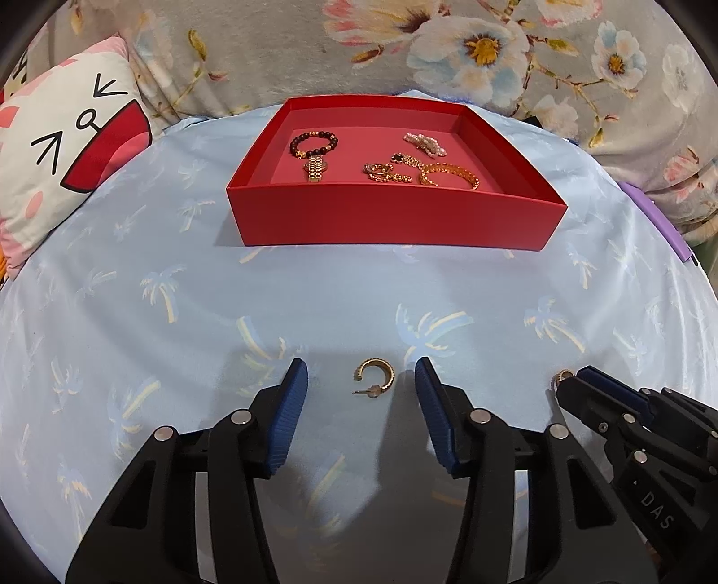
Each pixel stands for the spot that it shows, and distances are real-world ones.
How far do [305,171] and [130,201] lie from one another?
21.9cm

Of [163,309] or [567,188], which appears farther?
[567,188]

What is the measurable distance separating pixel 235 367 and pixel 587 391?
17.8 cm

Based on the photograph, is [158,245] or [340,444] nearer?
[340,444]

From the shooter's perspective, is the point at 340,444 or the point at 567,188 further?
the point at 567,188

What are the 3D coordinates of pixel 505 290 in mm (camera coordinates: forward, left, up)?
(167, -99, 1)

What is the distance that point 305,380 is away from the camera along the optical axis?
115 mm

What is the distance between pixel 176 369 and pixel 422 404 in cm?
12.5

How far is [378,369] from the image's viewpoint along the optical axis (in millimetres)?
130

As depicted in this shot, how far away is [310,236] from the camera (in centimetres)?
17.8

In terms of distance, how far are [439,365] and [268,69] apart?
0.498 m

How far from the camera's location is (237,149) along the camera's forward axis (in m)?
0.282

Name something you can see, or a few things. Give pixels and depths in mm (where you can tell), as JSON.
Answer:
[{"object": "gold watch-style band", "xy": [315, 170]}, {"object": "pale blue cloth", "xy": [135, 270], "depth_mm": 163}, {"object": "white cartoon-face cushion", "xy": [59, 148]}, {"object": "dark beaded bracelet", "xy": [314, 143]}, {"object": "open red tray", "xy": [395, 220], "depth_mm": 171}, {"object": "gold hoop earring", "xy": [375, 376]}]

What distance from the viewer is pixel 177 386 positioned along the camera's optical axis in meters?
0.114

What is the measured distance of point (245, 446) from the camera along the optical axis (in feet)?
0.213

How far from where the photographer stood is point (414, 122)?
322mm

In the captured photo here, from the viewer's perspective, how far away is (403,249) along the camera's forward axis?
0.186m

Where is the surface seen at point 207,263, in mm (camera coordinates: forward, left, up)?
(170, 105, 19)
